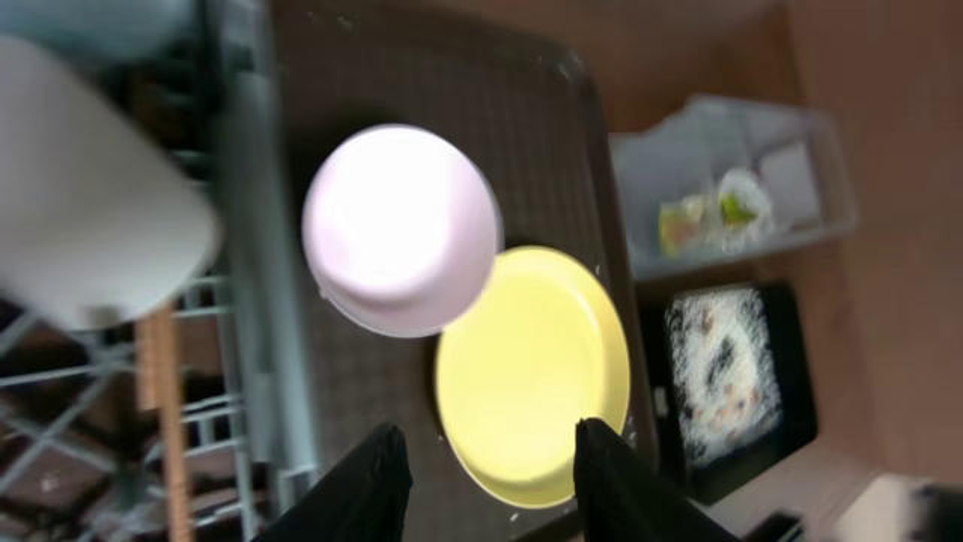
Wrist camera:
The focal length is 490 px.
1. After spinning the image half a turn, is the white cup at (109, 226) on the right-hand side?
Yes
2. Which side of the image centre has room free of the white cup, left or right?
Right
